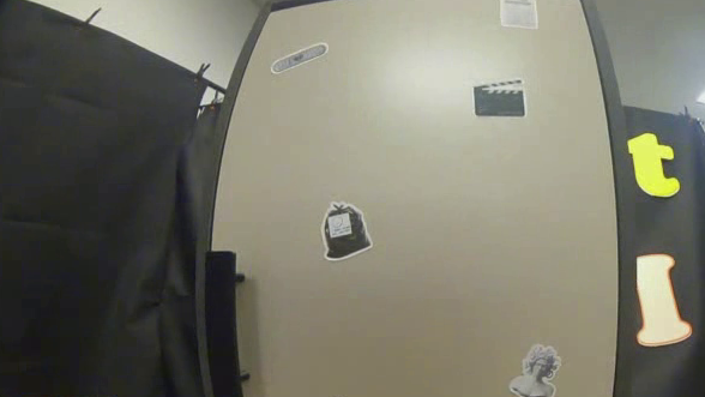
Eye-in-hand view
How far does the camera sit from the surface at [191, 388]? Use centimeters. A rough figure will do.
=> about 89 cm
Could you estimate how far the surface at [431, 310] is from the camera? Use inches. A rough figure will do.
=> about 11 in
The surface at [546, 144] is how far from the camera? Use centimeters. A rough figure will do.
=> about 29 cm
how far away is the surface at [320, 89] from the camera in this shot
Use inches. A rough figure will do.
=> about 15 in
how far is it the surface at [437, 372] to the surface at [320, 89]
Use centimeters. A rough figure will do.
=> about 32 cm
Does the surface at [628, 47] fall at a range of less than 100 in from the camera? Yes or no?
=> yes
